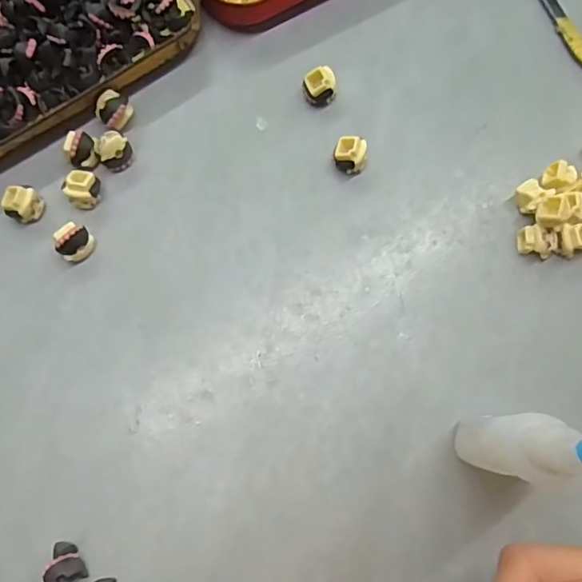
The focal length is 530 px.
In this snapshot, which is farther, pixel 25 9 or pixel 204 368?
pixel 25 9

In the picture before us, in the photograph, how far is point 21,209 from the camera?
242 mm

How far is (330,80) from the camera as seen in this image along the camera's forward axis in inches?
10.11

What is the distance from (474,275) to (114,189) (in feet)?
0.581

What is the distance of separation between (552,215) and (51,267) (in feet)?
0.751

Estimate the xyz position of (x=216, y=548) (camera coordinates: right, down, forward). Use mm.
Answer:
(-31, 107, 218)

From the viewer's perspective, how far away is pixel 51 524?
22.1 cm

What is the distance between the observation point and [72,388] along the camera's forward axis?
0.233m

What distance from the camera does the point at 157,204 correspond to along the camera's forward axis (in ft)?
0.837

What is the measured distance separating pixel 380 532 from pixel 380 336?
0.083 m

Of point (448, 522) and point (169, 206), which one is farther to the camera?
point (169, 206)

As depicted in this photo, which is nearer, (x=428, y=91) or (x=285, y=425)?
(x=285, y=425)

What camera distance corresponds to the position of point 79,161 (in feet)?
0.821

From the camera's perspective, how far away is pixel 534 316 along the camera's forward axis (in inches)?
9.65

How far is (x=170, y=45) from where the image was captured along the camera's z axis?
0.850 ft

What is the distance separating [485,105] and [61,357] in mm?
240

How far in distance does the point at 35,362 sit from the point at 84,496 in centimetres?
6.2

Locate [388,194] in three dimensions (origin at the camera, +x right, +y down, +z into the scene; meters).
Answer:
(0.048, -0.047, 0.258)

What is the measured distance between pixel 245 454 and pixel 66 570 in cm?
8.2

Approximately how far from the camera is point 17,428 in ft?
0.754

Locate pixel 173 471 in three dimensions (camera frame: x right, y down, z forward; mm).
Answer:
(-51, 77, 226)
